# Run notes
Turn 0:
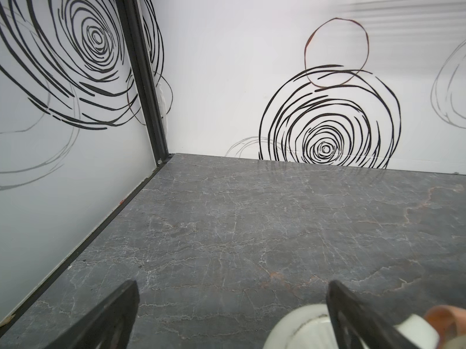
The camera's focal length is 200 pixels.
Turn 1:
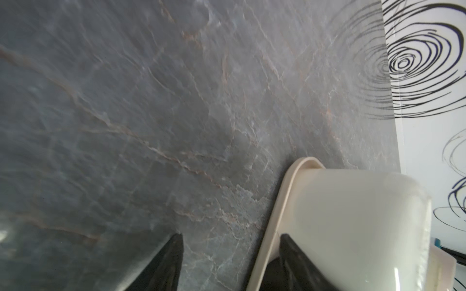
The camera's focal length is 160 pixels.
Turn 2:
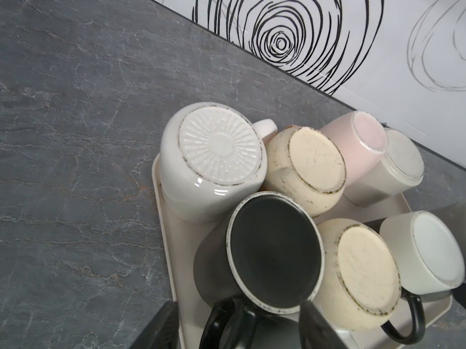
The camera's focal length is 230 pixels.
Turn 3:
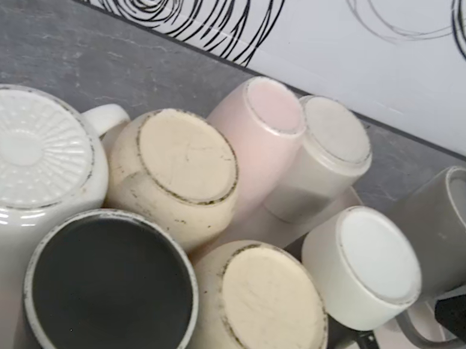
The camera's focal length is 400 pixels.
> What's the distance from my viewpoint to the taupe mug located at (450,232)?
I'd say 0.307m.
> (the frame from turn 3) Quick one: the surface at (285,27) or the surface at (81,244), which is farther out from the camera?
The surface at (285,27) is further.
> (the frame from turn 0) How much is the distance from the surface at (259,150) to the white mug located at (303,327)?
Best guess: 0.387m.
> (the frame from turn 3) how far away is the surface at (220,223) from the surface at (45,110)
Around 0.116m.
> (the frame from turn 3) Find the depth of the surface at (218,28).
Maybe 0.514m.
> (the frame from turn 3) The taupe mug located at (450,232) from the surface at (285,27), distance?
Somewhere around 0.311m.
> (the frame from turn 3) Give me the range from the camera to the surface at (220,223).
Around 0.244m.
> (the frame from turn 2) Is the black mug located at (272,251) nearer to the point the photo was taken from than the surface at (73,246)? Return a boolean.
True
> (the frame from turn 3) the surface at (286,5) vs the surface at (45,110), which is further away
I think the surface at (286,5).
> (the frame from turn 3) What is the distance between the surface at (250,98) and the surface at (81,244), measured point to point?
approx 0.158m
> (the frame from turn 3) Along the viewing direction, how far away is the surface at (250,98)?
Approximately 0.289m.
